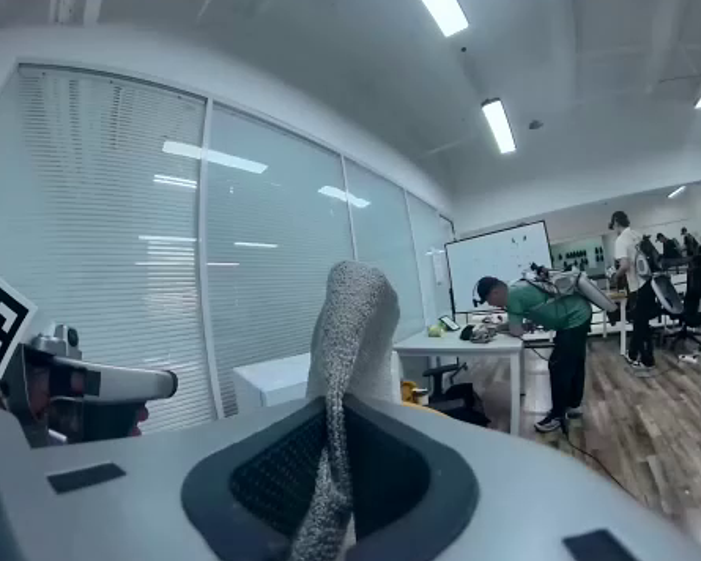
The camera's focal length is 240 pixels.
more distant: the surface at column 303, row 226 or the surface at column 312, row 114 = The surface at column 312, row 114.
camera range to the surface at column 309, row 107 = 1.7 m.
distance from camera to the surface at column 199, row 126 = 1.0 m.
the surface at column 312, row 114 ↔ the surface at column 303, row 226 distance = 1.0 m.
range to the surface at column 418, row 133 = 3.1 m.
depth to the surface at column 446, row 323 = 2.2 m.
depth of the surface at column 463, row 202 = 3.9 m.
